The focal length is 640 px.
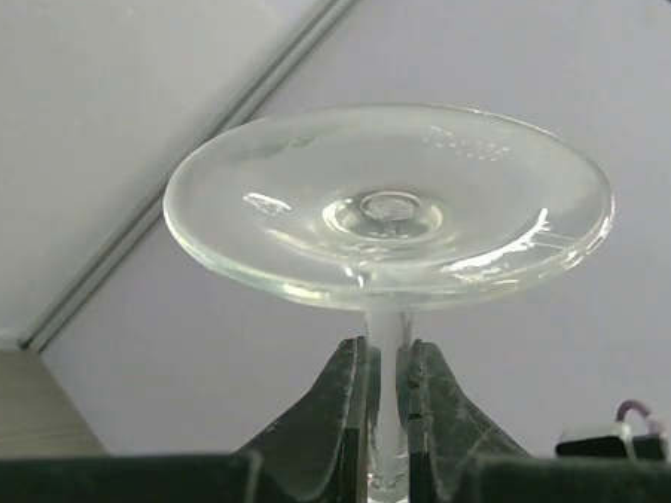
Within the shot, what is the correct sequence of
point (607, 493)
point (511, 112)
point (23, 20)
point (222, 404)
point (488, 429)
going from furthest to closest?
1. point (222, 404)
2. point (511, 112)
3. point (23, 20)
4. point (488, 429)
5. point (607, 493)

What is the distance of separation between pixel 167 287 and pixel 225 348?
0.415ft

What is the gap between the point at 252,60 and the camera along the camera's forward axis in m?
0.870

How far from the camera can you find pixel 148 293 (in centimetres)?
93.6

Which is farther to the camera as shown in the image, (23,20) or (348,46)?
(348,46)

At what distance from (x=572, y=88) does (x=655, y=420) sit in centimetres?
40.6

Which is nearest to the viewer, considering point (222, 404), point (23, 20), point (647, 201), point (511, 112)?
point (23, 20)

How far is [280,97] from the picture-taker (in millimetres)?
900

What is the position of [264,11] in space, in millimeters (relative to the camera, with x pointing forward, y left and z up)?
(821, 86, 297)

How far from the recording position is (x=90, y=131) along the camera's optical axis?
2.548 ft

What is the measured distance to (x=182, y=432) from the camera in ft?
2.894

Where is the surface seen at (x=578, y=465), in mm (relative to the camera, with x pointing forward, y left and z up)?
(33, -13, -11)

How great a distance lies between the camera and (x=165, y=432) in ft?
2.920

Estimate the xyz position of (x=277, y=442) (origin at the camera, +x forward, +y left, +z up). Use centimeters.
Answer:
(8.9, 0.8, -2.7)

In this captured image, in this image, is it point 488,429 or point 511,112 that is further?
point 511,112

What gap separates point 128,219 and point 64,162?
0.162 meters

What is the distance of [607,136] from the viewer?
2.460 feet

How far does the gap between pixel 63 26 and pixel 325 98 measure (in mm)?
335

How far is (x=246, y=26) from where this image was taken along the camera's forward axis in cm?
82.0

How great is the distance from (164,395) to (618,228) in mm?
633

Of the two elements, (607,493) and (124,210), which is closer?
(607,493)

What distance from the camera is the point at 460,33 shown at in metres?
0.831

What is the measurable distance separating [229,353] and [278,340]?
0.240 ft
